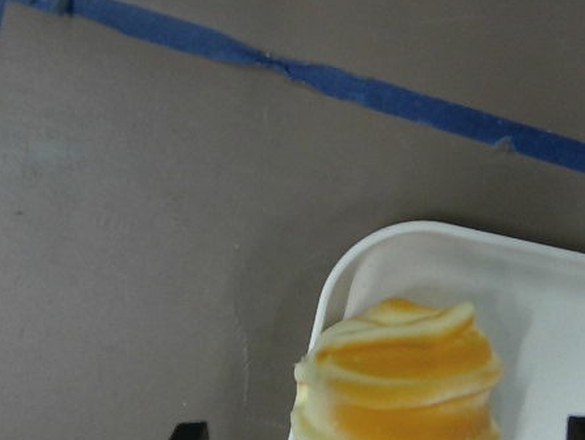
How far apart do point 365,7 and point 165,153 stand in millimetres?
81

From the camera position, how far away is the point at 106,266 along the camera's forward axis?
8.31 inches

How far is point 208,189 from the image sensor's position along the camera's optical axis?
20.6 cm

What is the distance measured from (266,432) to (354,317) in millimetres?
62

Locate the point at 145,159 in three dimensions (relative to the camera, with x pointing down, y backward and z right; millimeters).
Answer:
(-20, -205, -48)

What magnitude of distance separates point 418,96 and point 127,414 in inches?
5.88

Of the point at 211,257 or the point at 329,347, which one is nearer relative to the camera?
the point at 329,347

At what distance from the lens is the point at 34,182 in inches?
8.16

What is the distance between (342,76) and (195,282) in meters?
0.085

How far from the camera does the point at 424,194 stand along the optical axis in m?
0.205

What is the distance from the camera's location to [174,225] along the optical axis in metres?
0.208

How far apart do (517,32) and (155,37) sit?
11.8cm

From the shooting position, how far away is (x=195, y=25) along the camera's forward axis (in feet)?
0.650

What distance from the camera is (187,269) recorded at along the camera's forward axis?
211 millimetres

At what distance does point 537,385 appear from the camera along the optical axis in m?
0.211

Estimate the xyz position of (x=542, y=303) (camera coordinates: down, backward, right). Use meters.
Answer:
(0.029, -0.206, 0.087)

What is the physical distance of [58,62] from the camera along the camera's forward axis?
0.201 meters

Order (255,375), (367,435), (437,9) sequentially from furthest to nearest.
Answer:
(255,375), (437,9), (367,435)

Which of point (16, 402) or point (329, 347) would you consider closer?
point (329, 347)

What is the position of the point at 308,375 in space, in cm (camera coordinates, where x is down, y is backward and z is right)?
(4.6, -18.1, 0.5)

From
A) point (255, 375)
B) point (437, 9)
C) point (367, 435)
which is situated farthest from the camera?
point (255, 375)

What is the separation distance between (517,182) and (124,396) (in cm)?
15.5
